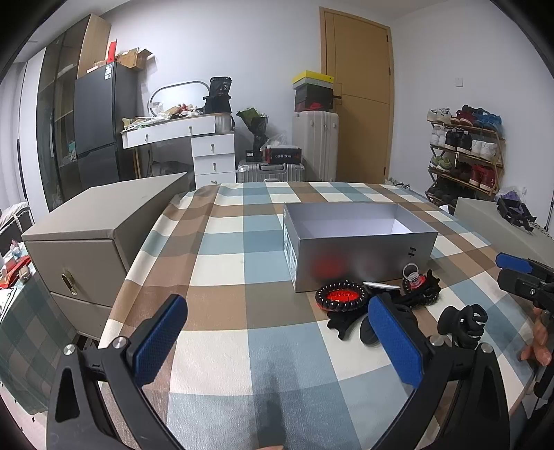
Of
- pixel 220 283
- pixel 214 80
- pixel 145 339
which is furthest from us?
pixel 214 80

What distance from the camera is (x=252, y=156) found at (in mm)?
1465

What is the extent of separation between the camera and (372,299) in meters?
0.105

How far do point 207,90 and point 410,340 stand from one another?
84.28 inches

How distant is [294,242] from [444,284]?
214mm

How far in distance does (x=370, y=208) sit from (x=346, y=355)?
0.212 meters

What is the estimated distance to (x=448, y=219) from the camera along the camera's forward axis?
1.360ft

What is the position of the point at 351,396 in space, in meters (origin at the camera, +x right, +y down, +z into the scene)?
(0.054, 0.116, 0.116)

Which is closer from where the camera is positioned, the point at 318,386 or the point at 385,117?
the point at 318,386

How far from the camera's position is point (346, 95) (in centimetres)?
179.5

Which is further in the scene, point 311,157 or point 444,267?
point 311,157

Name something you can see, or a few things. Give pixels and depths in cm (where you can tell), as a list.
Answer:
- checked tablecloth (242,249): 29.2 cm
- shoe rack (467,152)
- grey drawer cabinet (93,235)
- clear holder (411,273)
- open silver box (360,256): 20.6 cm
- white desk (196,126): 136.5 cm

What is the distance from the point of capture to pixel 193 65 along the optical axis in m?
1.424

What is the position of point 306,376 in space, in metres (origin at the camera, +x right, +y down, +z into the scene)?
(0.022, 0.105, 0.134)

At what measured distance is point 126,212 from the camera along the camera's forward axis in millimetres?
301

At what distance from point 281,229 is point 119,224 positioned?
264 millimetres

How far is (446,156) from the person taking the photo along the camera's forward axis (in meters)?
1.262

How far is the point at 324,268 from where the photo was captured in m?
0.208
